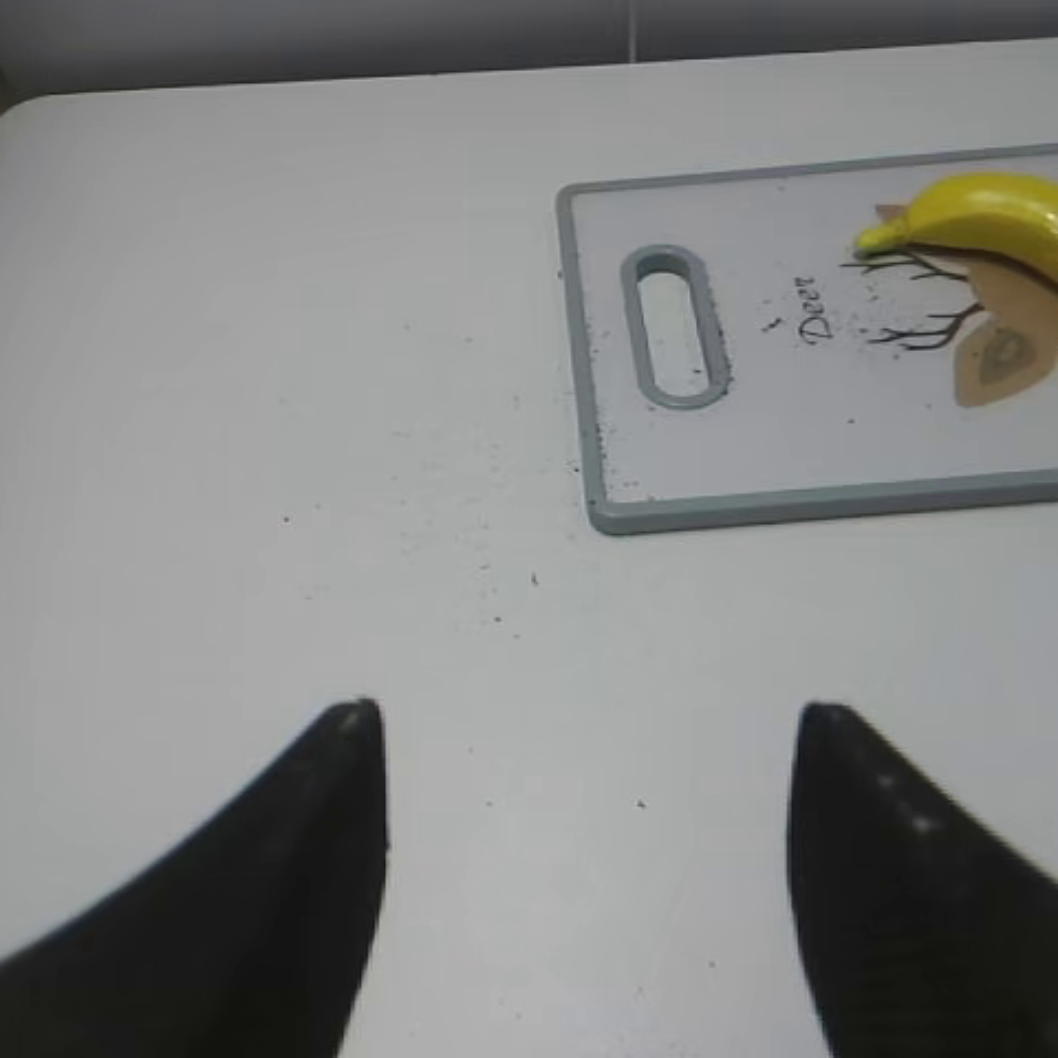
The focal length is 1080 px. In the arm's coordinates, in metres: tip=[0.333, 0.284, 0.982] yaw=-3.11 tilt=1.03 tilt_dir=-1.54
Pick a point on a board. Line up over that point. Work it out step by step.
Board: pixel (737, 472)
Spot straight below the gripper: below the picture
Error right in the picture: about 0.066 m
Error up in the picture: about 0.225 m
Picture right, in the arm's axes = (cos(yaw), sin(yaw)) = (cos(-3.11), sin(-3.11)) = (-1.000, -0.032)
Picture up, in the arm's axes = (-sin(yaw), cos(yaw)) = (0.032, -1.000)
Move = error right * picture right + error up * picture up = 0.066 * (-1.000, -0.032) + 0.225 * (0.032, -1.000) = (-0.059, -0.227) m
Goal = tip + move = (0.333, 0.284) + (-0.059, -0.227) = (0.274, 0.057) m
Length of the move = sqrt((-0.059)^2 + (-0.227)^2) = 0.235 m
Lined up to begin with (within 0.02 m)? 0.235 >= 0.02, so no
